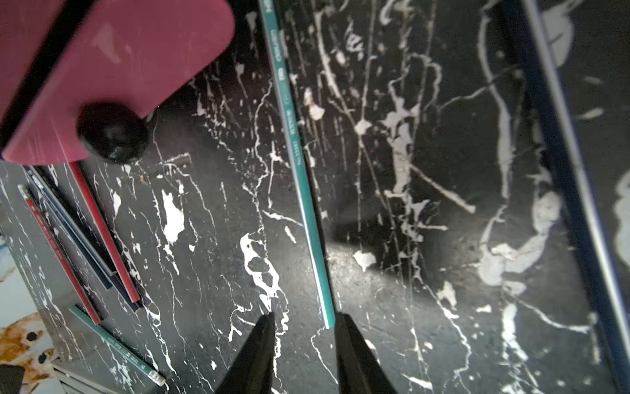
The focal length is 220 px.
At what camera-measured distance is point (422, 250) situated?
4.05 inches

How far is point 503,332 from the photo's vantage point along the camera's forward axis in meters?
0.10

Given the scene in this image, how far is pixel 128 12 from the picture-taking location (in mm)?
73

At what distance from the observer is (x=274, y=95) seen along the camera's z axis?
0.376 ft

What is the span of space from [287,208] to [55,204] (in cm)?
29.5

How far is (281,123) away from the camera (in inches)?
4.60

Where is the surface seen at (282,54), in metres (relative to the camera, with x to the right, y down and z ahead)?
(-0.011, -0.066, 0.107)

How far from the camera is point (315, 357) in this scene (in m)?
0.15

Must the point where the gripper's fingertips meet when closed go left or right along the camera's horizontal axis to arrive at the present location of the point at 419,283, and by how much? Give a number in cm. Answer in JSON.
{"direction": "right", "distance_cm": 5.5}

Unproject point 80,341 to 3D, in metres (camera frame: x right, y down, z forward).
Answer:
(-0.358, 0.210, 0.349)

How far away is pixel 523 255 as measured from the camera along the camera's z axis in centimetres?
8.8

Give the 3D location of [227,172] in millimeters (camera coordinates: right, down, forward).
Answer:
(-50, -16, 140)

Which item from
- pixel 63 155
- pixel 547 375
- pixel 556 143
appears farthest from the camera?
pixel 63 155

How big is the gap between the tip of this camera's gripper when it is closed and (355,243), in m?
0.04

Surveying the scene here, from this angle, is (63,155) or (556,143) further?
(63,155)

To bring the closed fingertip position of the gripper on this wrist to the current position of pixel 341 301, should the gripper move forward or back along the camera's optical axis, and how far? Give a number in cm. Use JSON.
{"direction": "forward", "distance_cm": 3.3}

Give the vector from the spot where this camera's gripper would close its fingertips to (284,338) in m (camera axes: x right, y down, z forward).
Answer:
(-0.015, 0.040, 0.060)

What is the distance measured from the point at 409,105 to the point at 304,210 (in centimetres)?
6.7

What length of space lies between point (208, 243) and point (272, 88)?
112 mm

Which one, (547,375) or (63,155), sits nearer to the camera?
(547,375)

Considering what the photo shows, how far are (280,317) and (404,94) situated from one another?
0.14 metres

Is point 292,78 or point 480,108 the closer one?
point 480,108

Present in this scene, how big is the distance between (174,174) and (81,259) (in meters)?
0.23

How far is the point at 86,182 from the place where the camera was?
0.707 ft

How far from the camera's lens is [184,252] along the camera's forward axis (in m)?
0.18

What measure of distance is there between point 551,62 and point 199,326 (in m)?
0.26

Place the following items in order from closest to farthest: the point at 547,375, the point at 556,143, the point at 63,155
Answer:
the point at 556,143, the point at 547,375, the point at 63,155
